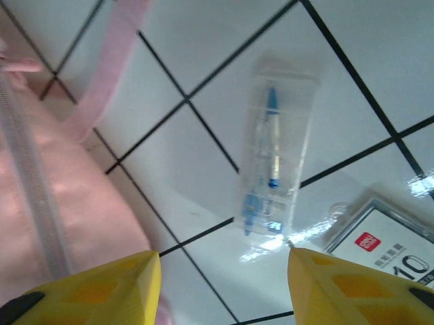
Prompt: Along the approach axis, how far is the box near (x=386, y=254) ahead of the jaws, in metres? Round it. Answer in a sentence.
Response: To be level with the box near (x=386, y=254), the gripper must still advance 0.06 m.

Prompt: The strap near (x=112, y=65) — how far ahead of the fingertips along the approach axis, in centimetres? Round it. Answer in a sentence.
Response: Projected onto the approach axis, the distance from the fingertips to the strap near (x=112, y=65) comes to 17 cm.

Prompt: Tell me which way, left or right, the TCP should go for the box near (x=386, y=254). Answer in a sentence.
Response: The lateral correction needed for the box near (x=386, y=254) is to the right.

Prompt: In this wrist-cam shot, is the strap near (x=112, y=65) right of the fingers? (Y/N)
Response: N.

